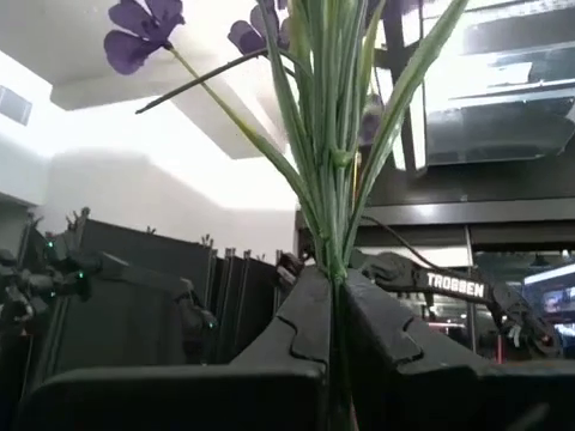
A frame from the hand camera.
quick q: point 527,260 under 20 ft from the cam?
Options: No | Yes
Yes
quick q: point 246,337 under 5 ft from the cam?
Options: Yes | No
No
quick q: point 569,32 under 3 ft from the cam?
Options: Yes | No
No
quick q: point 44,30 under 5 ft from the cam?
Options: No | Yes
No
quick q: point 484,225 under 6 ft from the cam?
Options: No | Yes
No
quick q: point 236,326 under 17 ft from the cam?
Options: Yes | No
Yes
